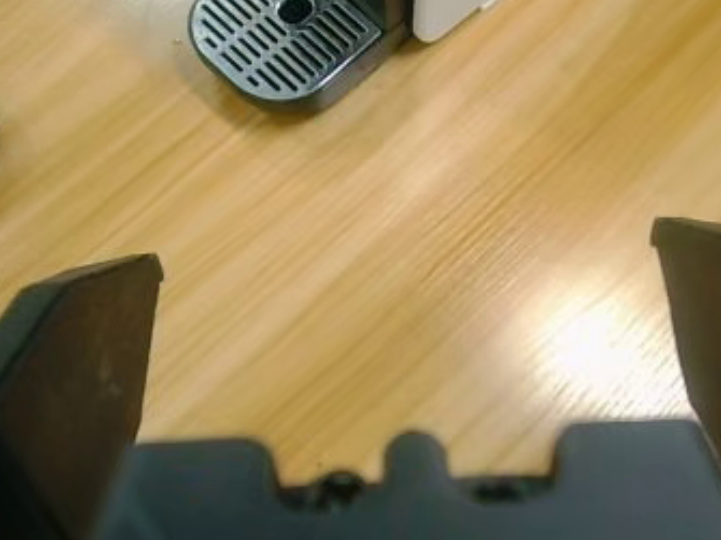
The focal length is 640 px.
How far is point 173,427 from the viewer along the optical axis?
0.298m

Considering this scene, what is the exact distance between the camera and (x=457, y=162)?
13.20 inches

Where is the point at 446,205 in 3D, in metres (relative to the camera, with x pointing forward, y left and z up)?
(0.328, -0.044, 0.033)

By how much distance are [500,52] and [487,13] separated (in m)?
0.026

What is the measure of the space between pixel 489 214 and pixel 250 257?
123mm

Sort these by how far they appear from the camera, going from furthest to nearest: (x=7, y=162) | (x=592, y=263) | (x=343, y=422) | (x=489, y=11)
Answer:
(x=489, y=11)
(x=7, y=162)
(x=592, y=263)
(x=343, y=422)

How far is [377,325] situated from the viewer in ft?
1.014

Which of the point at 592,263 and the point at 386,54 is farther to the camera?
the point at 386,54

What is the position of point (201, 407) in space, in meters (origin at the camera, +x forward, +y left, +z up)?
(0.299, 0.074, -0.064)

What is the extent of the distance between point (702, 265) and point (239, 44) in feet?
0.908

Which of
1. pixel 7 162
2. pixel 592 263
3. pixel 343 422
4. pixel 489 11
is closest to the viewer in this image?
pixel 343 422

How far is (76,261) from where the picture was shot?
0.322 m

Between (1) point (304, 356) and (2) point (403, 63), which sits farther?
(2) point (403, 63)

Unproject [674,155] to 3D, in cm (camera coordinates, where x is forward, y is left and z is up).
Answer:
(33.4, -16.7, 6.1)

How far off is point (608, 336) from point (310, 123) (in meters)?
0.187

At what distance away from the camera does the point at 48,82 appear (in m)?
0.353

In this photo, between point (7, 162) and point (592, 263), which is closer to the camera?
point (592, 263)

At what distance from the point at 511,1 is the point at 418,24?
0.069 m

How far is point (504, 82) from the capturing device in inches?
13.77

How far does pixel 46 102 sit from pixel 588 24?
11.69 inches

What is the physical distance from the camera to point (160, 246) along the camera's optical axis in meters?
0.324

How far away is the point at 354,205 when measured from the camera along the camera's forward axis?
0.329 metres

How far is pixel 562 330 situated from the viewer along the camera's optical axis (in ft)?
1.004
